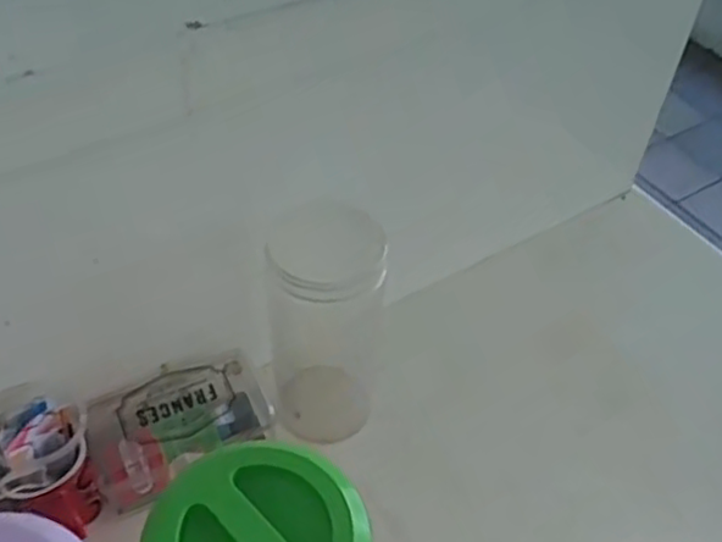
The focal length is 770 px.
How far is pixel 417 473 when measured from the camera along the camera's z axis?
65.9 cm

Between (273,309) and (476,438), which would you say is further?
(476,438)

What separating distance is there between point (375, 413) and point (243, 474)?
219 millimetres

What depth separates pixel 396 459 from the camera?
660 millimetres

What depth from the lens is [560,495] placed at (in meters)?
0.657

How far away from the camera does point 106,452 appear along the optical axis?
62.5cm

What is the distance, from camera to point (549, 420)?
0.689 metres

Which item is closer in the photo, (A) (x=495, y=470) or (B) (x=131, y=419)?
(B) (x=131, y=419)

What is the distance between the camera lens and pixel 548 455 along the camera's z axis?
67.3 centimetres

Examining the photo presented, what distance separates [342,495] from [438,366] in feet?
0.843

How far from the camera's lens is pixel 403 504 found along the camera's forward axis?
0.642 meters

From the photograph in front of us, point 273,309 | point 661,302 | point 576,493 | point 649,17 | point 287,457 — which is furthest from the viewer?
point 661,302

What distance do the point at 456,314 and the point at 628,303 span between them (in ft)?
0.728

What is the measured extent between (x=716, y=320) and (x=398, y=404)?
0.370m

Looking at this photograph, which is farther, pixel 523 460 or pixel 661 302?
pixel 661 302

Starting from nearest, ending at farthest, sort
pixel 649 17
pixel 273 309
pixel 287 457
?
pixel 287 457, pixel 273 309, pixel 649 17

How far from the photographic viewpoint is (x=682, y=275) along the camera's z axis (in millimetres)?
847

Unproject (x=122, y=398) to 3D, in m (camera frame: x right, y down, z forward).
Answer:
(-0.190, 0.102, 0.617)

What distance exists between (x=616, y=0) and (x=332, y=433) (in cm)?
47.6

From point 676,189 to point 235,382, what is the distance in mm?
1783

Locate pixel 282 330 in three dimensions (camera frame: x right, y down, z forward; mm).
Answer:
(-61, 46, 600)

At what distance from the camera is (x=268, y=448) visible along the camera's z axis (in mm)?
507

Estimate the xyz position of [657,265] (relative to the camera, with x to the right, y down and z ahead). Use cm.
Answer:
(33.2, -0.6, 86.5)
